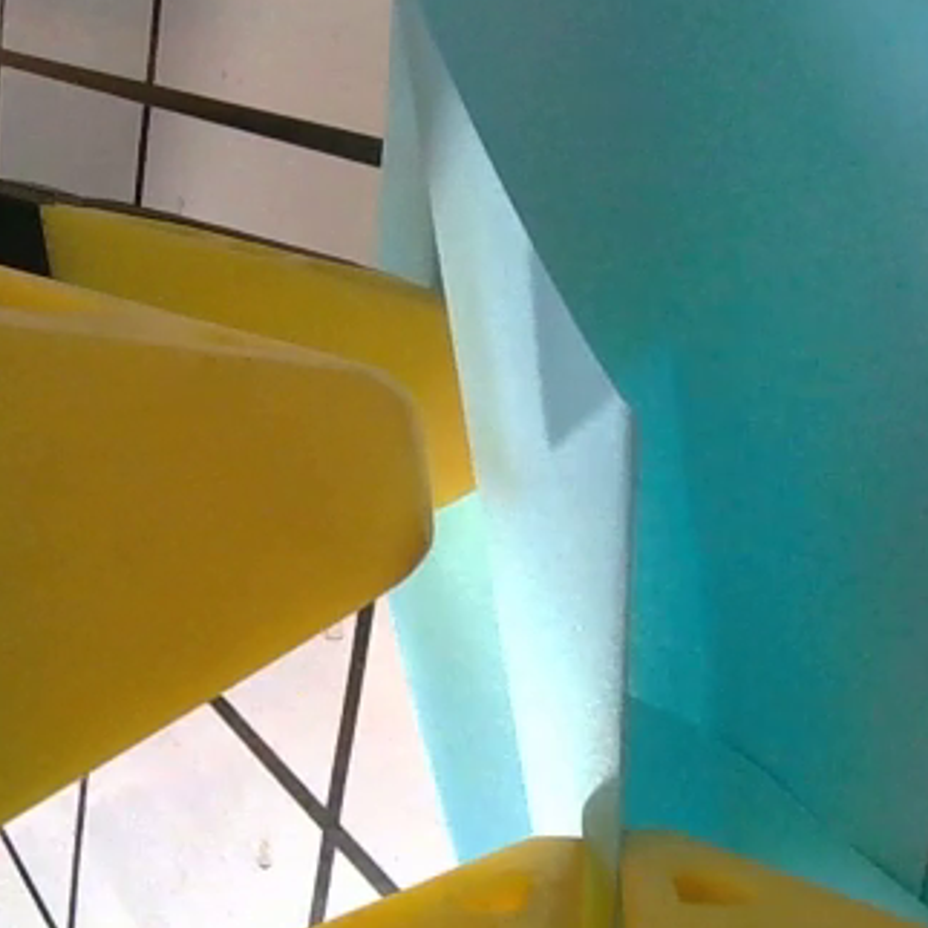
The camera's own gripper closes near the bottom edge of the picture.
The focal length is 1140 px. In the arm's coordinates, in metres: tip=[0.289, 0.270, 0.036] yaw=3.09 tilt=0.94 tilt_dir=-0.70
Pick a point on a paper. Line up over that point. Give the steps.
Paper: pixel (805, 203)
Where the gripper would land: (765, 840)
Offset right in the picture ≈ 0.009 m
Offset up in the picture ≈ 0.059 m
Picture right, in the arm's axes = (cos(yaw), sin(yaw)) = (cos(3.09), sin(3.09)) = (-0.999, 0.052)
Picture up, in the arm's axes = (-sin(yaw), cos(yaw)) = (-0.052, -0.999)
Move = offset right × picture right + offset up × picture up = 0.009 × (-0.999, 0.052) + 0.059 × (-0.052, -0.999) = (-0.012, -0.058) m
Goal = tip + move = (0.289, 0.270) + (-0.012, -0.058) = (0.277, 0.212) m
Distance to move = √((-0.012)² + (-0.058)²) = 0.059 m
Lined up before moving (within 0.02 m)? 0.059 ≥ 0.02, so no
